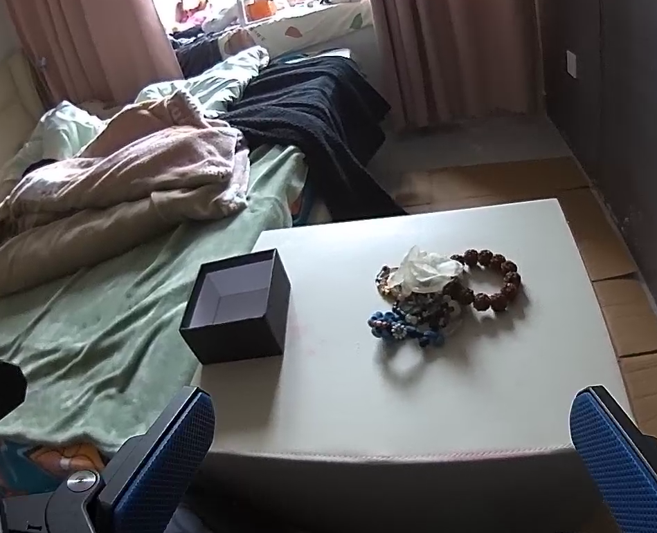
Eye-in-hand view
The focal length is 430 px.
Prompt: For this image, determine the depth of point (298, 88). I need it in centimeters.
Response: Roughly 124.8 centimeters

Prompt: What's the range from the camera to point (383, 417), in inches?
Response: Roughly 14.1 inches

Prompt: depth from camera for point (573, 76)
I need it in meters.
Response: Roughly 1.204 meters

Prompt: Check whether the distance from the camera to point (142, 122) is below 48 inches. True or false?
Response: True

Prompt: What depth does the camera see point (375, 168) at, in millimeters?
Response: Roughly 1676 millimeters

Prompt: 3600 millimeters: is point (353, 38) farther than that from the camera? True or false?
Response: False

